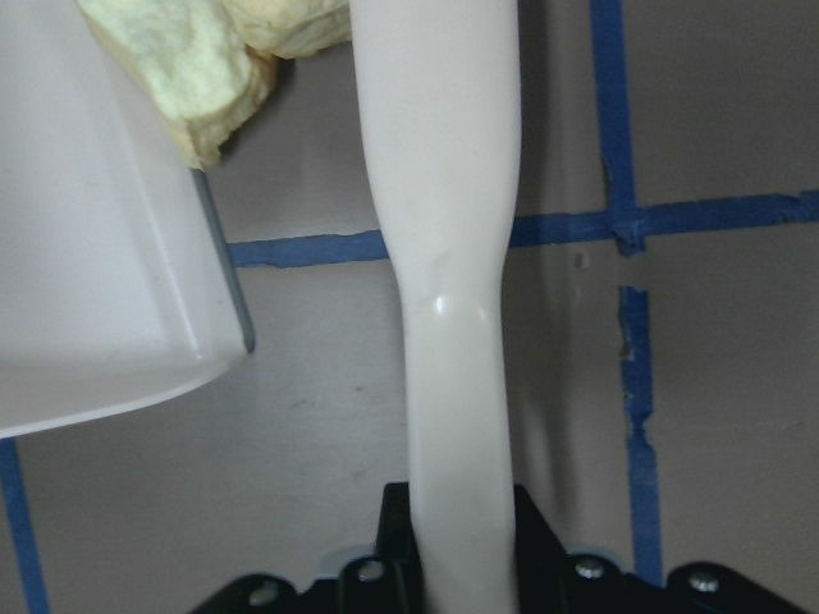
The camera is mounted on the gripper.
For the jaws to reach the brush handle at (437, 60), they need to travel 0.6 cm left, 11.4 cm up and 1.7 cm back.
